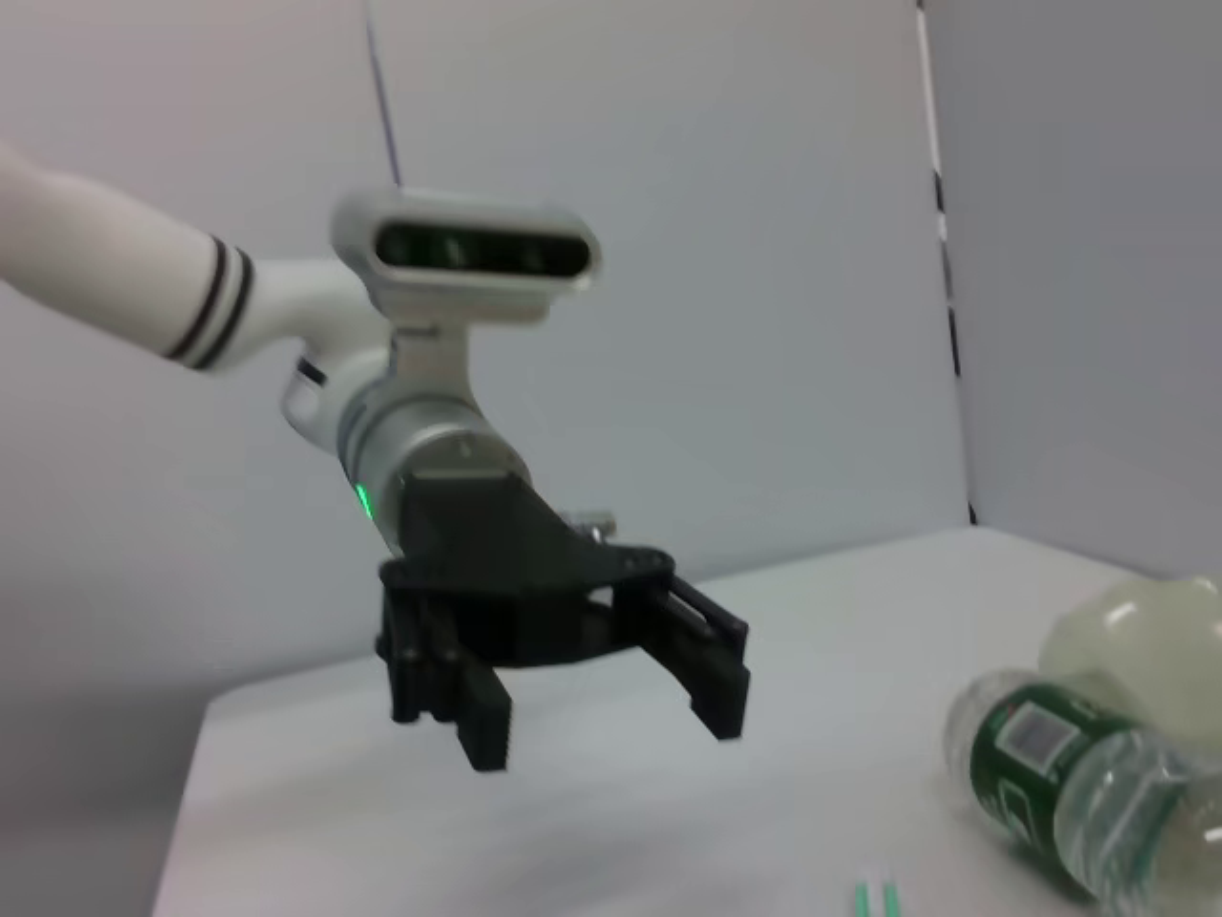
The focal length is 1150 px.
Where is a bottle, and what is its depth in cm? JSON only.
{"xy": [1083, 784], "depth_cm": 39.6}
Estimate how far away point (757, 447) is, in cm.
88.9
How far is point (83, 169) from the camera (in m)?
0.759
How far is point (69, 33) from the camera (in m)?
0.746
